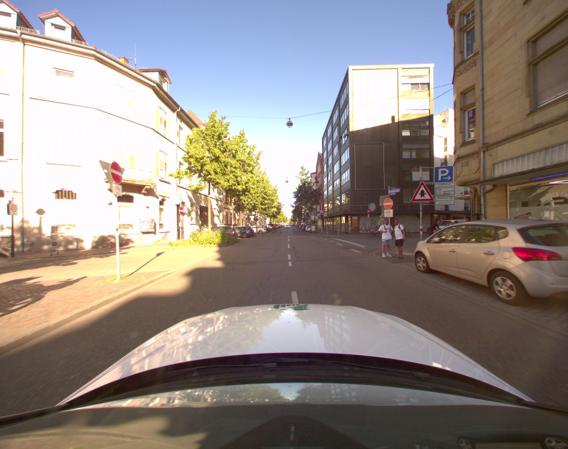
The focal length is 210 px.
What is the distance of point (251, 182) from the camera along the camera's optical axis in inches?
1136

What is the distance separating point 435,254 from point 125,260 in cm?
1200

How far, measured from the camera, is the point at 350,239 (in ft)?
67.5

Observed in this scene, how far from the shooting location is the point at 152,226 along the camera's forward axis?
17116 mm

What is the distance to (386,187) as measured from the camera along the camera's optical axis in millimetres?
29160

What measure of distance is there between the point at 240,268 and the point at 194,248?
8471 mm

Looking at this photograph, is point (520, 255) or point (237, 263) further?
point (237, 263)

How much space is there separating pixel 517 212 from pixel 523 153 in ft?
7.02

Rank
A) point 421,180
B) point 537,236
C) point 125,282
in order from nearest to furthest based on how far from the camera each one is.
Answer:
1. point 537,236
2. point 125,282
3. point 421,180

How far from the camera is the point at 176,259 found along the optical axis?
382 inches

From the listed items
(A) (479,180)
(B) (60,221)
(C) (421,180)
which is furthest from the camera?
(B) (60,221)

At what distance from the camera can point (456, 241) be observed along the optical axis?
5389mm

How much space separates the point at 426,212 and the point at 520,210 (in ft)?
78.0

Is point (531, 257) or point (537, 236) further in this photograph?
point (537, 236)

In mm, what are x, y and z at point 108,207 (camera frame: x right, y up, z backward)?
(-12763, 1142, -15145)

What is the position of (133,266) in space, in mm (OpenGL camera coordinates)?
(-5919, -1619, -8144)

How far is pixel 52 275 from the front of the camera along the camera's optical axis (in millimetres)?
6744

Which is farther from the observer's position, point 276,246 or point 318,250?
point 276,246

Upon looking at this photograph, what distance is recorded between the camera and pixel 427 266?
6.49 meters

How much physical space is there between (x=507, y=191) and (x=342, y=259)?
22.3 feet

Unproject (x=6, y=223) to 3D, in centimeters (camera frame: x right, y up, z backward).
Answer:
(-1716, -5, -1297)

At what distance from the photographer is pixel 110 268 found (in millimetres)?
7898

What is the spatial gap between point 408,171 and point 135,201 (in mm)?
34933
